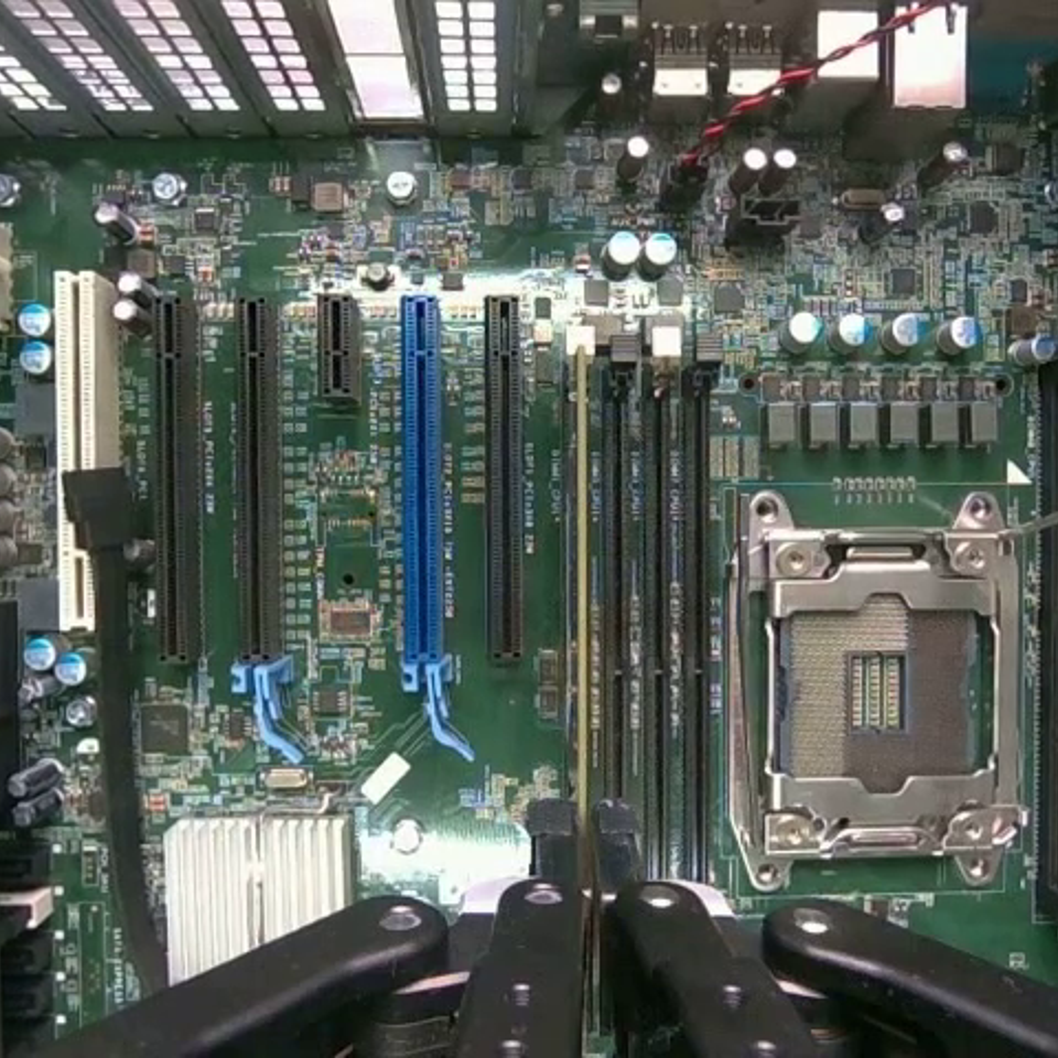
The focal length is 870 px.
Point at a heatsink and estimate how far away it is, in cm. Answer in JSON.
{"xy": [254, 884], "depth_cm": 21.6}
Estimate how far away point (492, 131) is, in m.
0.221
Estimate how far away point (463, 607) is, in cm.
22.5
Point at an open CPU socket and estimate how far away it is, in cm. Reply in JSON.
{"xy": [884, 684], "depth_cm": 22.6}
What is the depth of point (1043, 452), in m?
0.227
